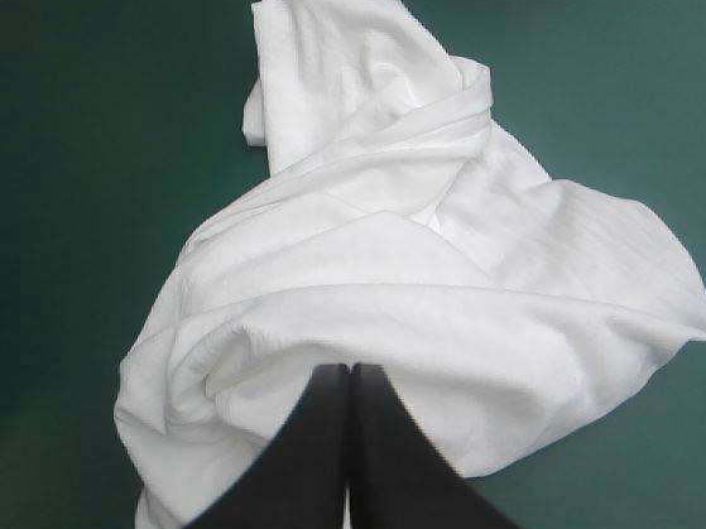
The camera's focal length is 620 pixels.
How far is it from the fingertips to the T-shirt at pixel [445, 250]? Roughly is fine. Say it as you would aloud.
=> Seven inches
